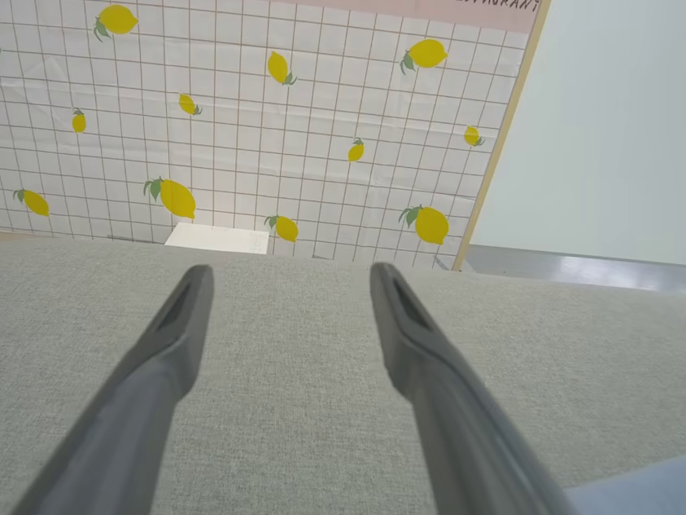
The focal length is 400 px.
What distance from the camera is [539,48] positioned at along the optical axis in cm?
95.5

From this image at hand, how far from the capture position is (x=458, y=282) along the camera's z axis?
438 mm

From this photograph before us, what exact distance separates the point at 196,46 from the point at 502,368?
0.75m

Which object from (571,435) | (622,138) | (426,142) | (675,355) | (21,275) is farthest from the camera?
(622,138)

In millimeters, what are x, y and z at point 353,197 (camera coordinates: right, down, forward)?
(23, -137, 915)

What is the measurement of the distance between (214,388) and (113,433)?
0.20 meters

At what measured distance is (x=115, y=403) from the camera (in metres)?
0.06

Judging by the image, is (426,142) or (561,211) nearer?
(426,142)

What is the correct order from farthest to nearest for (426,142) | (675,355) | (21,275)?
(426,142) → (675,355) → (21,275)

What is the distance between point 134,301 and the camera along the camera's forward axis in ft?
1.00

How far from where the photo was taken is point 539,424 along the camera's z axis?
0.27m

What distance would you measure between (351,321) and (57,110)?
2.671ft

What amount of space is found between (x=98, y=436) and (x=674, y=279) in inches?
65.67

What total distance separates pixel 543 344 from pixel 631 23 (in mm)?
973

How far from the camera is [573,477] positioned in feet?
0.79

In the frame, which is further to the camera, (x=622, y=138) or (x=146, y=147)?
(x=622, y=138)

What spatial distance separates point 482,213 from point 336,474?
41.40 inches

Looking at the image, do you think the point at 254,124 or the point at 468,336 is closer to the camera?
the point at 468,336

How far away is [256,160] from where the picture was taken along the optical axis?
0.84m

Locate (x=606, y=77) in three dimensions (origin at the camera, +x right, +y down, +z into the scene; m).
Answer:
(0.615, -0.425, 1.010)

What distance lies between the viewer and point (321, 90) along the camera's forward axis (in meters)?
0.79

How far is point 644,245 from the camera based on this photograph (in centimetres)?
127.9

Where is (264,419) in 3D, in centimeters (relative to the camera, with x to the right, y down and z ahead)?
(-4.6, 9.5, 23.1)
